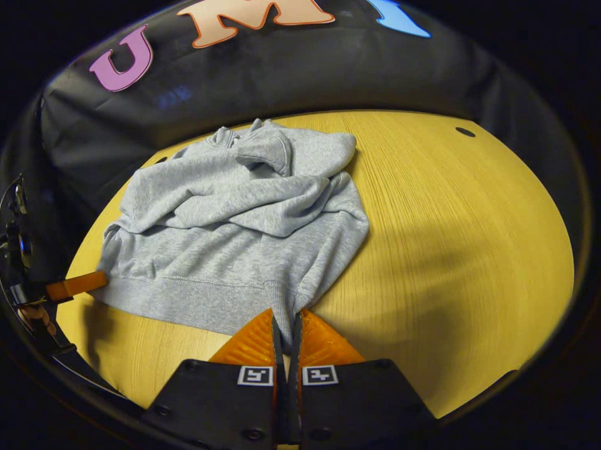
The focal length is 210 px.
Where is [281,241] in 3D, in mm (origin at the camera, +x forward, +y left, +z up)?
(191, 18, -18)

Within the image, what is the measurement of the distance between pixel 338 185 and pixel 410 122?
34.8 cm

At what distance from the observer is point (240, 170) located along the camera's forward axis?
0.866 feet

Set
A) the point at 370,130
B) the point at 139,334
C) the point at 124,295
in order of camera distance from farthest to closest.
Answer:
the point at 370,130, the point at 124,295, the point at 139,334

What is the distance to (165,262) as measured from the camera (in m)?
0.201

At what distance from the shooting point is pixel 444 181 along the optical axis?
0.227 metres

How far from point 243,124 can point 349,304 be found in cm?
57.2

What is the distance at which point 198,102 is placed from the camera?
0.411 metres

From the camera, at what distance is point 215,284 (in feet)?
0.585

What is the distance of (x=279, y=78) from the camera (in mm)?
371

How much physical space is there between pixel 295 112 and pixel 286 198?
1.374ft

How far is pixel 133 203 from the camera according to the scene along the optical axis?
0.790 ft

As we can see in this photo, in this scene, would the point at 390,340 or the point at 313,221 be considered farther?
the point at 313,221

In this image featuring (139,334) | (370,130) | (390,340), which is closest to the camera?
(390,340)

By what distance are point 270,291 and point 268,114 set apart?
52.3cm

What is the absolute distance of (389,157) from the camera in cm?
28.2

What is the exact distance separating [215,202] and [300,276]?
0.134m

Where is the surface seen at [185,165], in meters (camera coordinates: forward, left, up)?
(0.255, 0.170, 0.102)

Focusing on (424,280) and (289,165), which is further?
(289,165)

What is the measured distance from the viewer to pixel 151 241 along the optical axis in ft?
0.770

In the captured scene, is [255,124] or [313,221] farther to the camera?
[255,124]

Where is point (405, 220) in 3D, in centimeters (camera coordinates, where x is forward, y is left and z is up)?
(20.0, -11.5, 0.6)

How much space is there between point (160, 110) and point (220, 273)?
0.600 meters
